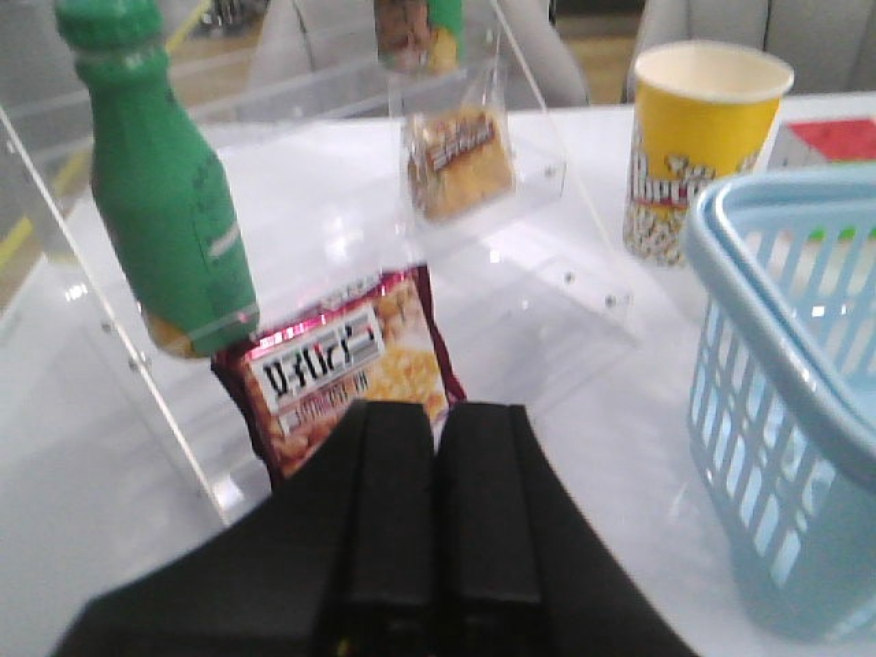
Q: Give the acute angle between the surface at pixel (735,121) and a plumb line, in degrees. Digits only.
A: 9
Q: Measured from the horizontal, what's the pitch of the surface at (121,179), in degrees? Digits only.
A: 72
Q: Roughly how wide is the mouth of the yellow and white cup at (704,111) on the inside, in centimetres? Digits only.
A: 10.1
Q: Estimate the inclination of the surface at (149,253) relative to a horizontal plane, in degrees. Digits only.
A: 87
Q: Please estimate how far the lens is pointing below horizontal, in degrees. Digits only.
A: 42
